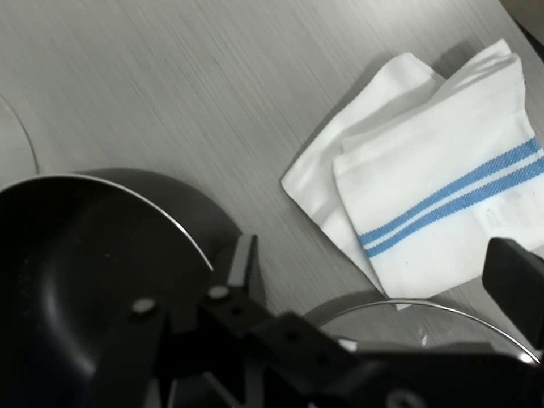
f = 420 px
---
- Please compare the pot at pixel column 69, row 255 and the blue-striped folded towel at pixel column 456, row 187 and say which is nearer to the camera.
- The blue-striped folded towel.
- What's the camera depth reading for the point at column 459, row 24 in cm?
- 30.9 cm.
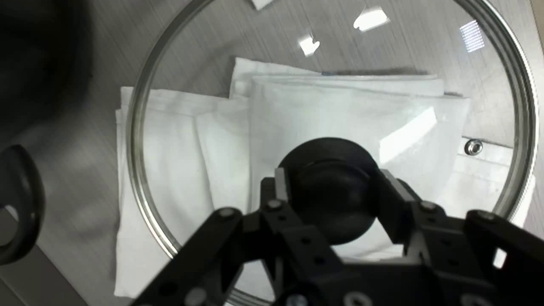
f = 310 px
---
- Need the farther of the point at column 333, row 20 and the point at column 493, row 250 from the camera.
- The point at column 333, row 20.
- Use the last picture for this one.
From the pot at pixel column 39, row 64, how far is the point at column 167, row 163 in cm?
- 12.0 cm.
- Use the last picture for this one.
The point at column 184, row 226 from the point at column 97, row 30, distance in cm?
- 18.1 cm.
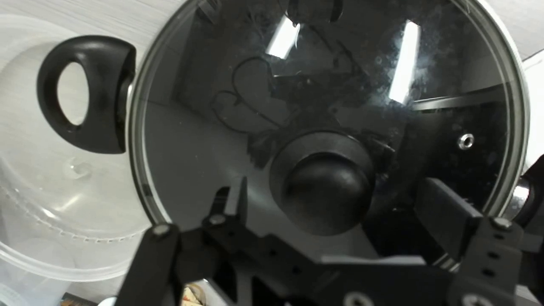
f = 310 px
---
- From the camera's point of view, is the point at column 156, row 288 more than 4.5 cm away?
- Yes.
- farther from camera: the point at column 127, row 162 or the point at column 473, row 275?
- The point at column 127, row 162.
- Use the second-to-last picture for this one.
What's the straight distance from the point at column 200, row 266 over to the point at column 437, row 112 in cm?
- 22.1 cm.
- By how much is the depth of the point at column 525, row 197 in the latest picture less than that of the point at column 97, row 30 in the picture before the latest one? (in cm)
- 4.1 cm.
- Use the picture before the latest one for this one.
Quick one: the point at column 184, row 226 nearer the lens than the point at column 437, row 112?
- No.
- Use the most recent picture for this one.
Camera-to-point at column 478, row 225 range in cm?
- 11.6 cm.
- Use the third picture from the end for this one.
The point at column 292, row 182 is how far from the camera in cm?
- 34.6 cm.
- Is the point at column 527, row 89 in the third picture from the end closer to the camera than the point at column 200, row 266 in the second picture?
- No.
